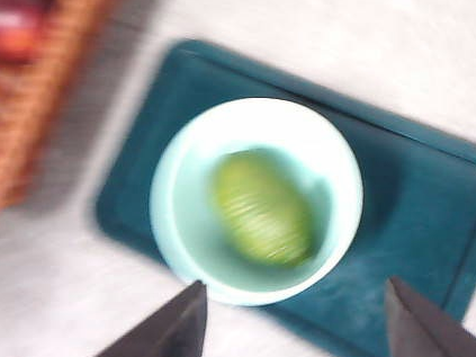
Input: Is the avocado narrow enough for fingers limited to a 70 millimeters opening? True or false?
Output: true
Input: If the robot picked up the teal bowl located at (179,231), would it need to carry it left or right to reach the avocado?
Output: right
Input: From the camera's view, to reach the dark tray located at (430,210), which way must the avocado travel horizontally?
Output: right
